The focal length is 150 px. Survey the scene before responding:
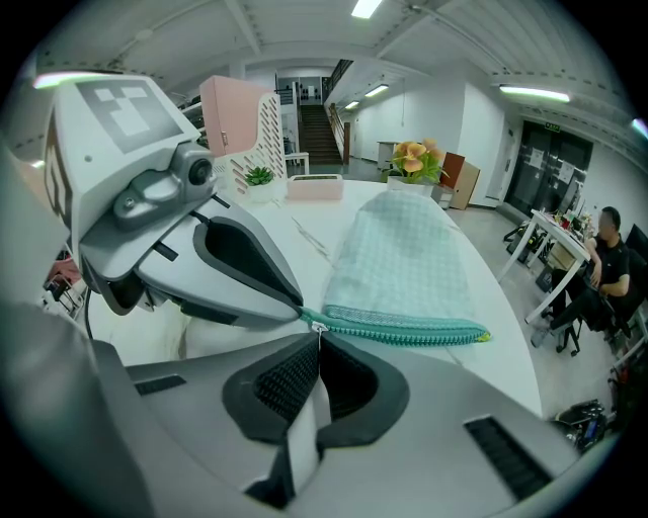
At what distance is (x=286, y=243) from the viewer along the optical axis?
8.56 inches

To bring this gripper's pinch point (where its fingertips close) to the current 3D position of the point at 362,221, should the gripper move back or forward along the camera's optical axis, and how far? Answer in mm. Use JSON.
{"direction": "forward", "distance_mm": 74}

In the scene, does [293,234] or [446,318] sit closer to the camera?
[446,318]

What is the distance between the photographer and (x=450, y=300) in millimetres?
109

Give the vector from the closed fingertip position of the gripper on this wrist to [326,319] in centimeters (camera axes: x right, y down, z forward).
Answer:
(1.1, -0.5, 0.6)

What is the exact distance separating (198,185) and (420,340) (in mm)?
183

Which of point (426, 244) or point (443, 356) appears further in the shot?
point (426, 244)

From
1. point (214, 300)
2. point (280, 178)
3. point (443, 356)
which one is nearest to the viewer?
point (214, 300)

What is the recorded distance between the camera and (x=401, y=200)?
0.164 meters

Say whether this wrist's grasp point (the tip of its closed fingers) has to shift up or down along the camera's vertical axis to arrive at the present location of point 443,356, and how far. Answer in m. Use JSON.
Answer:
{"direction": "down", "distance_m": 0.025}

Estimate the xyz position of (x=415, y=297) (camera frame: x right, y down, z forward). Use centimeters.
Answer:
(7.9, 3.5, 11.4)

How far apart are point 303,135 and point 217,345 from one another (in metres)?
5.438

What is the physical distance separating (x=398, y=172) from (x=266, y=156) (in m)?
0.383

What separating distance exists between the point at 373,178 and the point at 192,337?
3.821 meters

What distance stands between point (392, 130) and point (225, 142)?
4.577 m

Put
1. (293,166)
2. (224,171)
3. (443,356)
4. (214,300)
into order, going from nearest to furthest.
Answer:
(214,300) → (443,356) → (224,171) → (293,166)

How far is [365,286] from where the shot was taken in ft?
0.399

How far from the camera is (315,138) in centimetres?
405.2

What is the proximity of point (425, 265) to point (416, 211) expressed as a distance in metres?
0.063

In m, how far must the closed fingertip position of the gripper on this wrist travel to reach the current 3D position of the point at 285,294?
0.032

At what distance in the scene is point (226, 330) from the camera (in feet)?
0.373

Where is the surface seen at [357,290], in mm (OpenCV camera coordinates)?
(29, 28, 119)

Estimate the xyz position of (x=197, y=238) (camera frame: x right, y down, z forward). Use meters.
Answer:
(-0.073, -0.011, 0.075)

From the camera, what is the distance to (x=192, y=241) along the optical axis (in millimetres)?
72

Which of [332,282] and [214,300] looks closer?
[214,300]

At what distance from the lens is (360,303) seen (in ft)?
0.366

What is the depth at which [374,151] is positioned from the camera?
12.967ft
